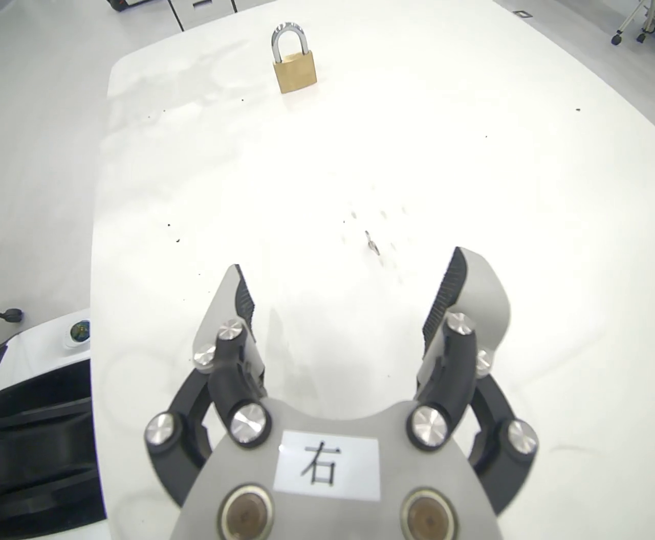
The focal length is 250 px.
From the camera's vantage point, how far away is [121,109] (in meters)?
0.326

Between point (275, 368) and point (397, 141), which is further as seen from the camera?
point (397, 141)

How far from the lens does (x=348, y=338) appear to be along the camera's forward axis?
0.169m

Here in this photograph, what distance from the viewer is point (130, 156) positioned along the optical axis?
27.9 cm

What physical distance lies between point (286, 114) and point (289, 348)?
0.799ft

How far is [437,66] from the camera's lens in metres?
0.275

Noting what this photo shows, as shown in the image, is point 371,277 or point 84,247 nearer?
point 371,277

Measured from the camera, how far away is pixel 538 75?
0.259 meters

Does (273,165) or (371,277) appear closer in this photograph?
(371,277)

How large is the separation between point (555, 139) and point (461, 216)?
13.4cm

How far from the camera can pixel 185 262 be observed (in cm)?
21.0

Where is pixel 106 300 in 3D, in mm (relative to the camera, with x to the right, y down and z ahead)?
(-206, 40, 206)

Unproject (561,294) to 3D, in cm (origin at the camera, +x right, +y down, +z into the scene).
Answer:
(15.8, 2.7, 16.6)

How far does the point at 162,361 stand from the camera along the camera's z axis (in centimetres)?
17.9

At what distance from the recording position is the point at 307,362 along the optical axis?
16.6 cm

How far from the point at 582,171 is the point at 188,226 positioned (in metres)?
0.358

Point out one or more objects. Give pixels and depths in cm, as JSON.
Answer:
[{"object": "small key", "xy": [372, 244], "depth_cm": 19.5}, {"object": "brass lock", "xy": [293, 66], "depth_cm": 26.2}]

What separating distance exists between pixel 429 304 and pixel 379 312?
0.035 m
